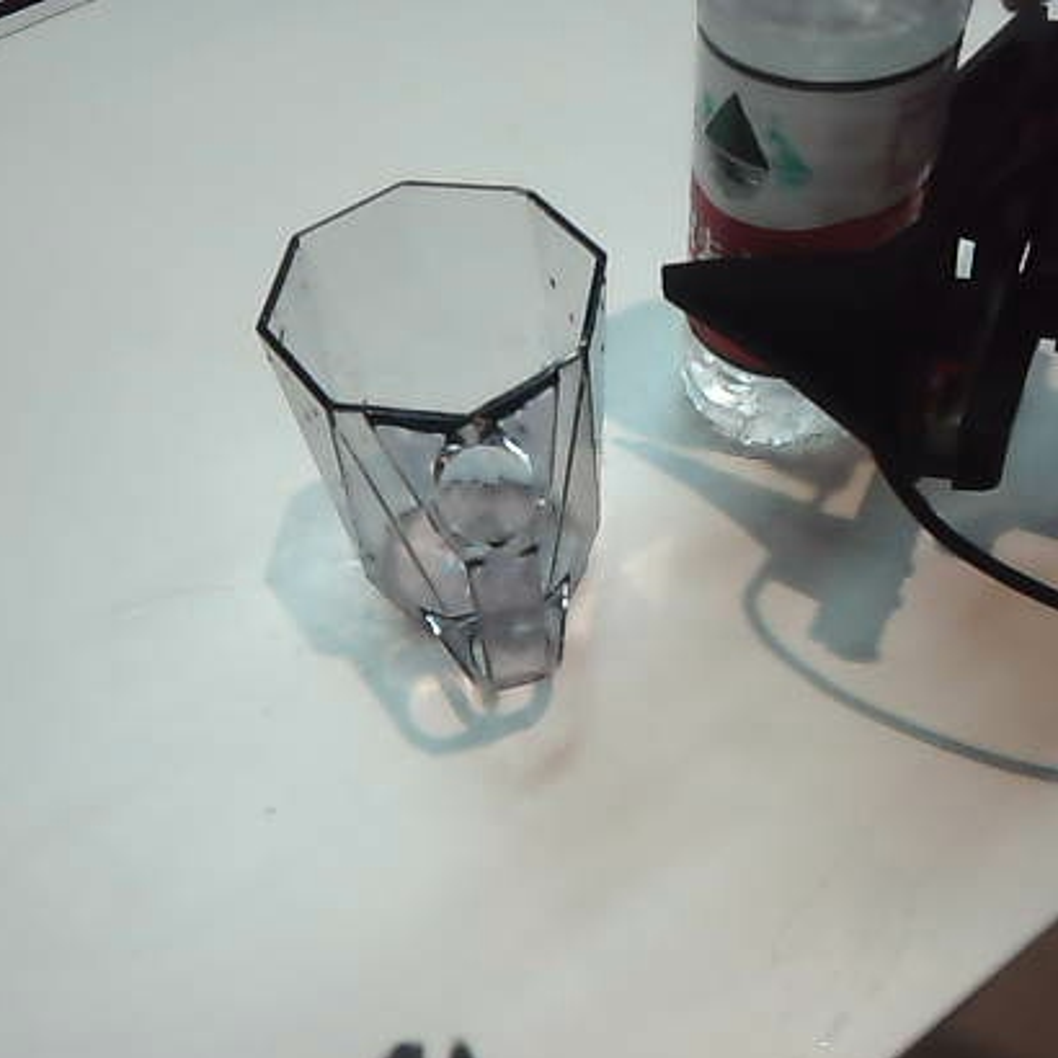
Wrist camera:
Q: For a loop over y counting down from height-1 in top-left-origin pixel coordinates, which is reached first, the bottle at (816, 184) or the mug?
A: the mug
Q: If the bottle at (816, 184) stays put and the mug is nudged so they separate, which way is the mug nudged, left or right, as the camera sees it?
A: left
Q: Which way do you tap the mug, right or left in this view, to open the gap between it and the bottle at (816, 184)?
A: left
